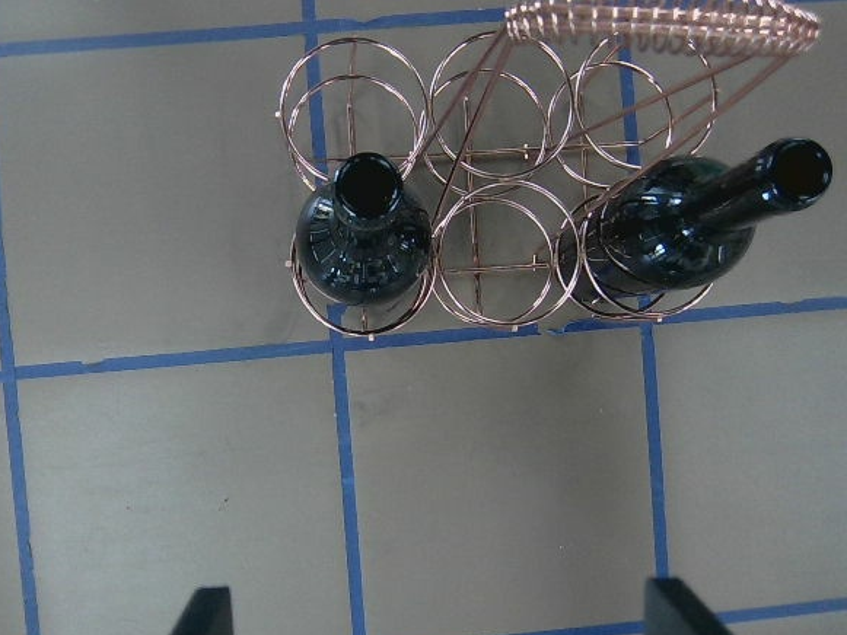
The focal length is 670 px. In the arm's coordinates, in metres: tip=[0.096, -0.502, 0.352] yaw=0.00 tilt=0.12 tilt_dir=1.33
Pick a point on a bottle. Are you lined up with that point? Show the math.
Bottle: at (362, 227)
Where the gripper would land: (388, 437)
Gap right in the image: about -0.016 m
Gap up in the image: about 0.108 m
Image right, in the arm's axes = (cos(yaw), sin(yaw)) = (cos(0.00), sin(0.00)) = (1.000, 0.000)
Image up, in the arm's axes = (-sin(yaw), cos(yaw)) = (0.000, 1.000)
Move = gap right * image right + gap up * image up = -0.016 * (1.000, 0.000) + 0.108 * (0.000, 1.000) = (-0.016, 0.108) m
New position = tip + move = (0.096, -0.502) + (-0.016, 0.108) = (0.080, -0.394) m
Distance to move = sqrt((-0.016)^2 + 0.108^2) = 0.109 m
Lined up (within 0.02 m)? 0.109 >= 0.02, so no
